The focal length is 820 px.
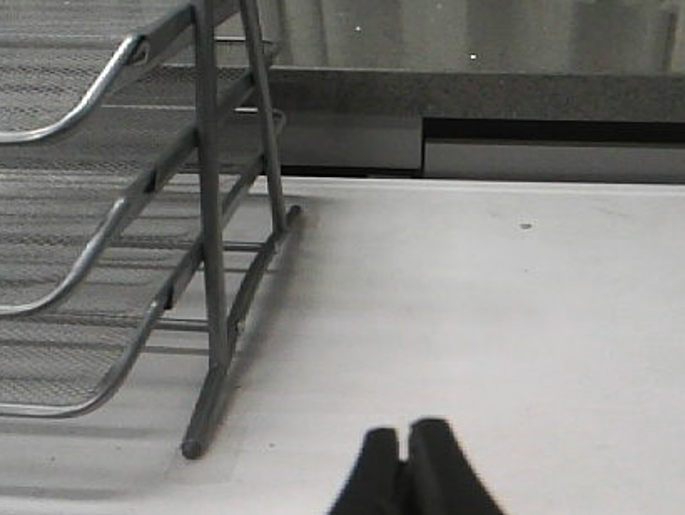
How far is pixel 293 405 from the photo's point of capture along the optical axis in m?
0.429

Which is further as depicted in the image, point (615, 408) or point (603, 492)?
point (615, 408)

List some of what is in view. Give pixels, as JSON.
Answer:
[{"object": "rack", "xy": [55, 181]}]

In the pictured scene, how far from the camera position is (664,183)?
0.674 m

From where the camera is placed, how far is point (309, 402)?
43.1cm

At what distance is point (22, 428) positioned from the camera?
42.2cm

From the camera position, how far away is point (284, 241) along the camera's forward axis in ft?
1.978

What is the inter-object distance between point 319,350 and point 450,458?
377 millimetres

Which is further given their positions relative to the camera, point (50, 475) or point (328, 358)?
point (328, 358)

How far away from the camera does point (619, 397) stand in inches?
16.66

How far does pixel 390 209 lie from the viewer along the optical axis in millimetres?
648

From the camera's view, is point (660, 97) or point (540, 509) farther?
point (660, 97)

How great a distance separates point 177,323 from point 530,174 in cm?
34.0

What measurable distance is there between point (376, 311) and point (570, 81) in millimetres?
264

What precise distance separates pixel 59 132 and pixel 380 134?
0.391m

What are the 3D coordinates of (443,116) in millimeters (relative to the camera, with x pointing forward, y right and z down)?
(664, 82, -115)

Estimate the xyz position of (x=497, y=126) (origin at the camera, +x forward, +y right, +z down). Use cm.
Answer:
(67.3, 12.8, -10.8)

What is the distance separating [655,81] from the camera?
0.626 metres
